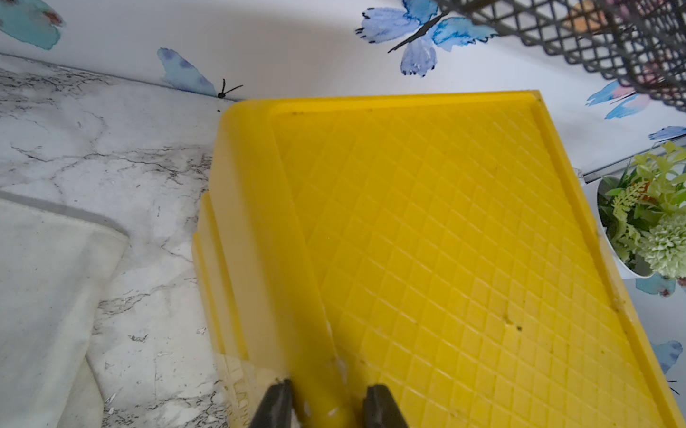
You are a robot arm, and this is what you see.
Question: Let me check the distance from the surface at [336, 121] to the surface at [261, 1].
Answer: Approximately 190 millimetres.

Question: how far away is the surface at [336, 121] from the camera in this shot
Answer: It's about 127 millimetres away.

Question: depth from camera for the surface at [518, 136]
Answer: It's 181 millimetres away.

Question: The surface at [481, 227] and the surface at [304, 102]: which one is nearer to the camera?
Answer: The closer one is the surface at [304, 102].

